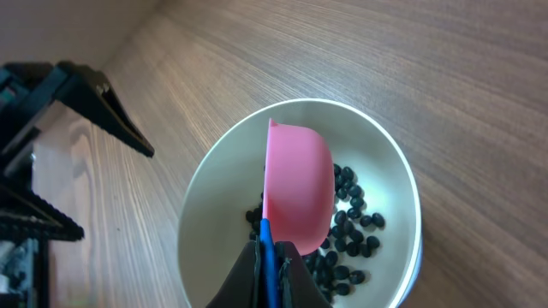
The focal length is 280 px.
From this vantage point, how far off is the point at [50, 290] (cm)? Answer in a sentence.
The point at [50, 290] has a depth from the camera of 44.3 cm.
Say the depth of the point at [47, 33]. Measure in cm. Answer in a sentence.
From the viewpoint of this photo, the point at [47, 33] is 63.9 cm away.
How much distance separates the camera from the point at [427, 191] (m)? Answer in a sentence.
The point at [427, 191] lies at roughly 0.230 m from the camera.
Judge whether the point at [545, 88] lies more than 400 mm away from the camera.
no
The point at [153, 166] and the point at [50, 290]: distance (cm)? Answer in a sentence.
A string stretched from the point at [153, 166] to the point at [50, 290] would measure 26.3 cm.
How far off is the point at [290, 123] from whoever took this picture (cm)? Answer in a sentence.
In this image, the depth of the point at [290, 123] is roughly 22.6 cm.
